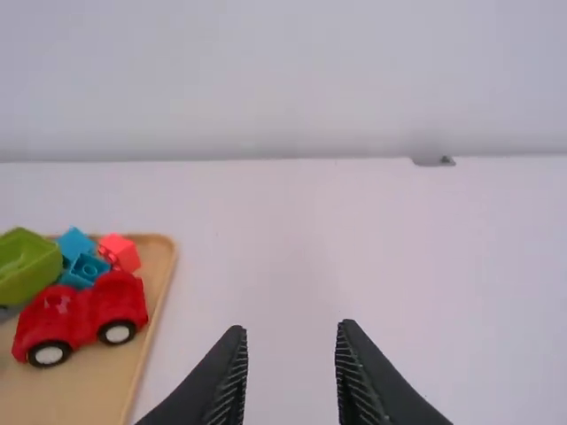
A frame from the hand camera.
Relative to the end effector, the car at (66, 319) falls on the left.
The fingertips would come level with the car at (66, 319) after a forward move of 135 mm.
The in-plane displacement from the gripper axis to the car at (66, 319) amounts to 176 mm left and 118 mm down.
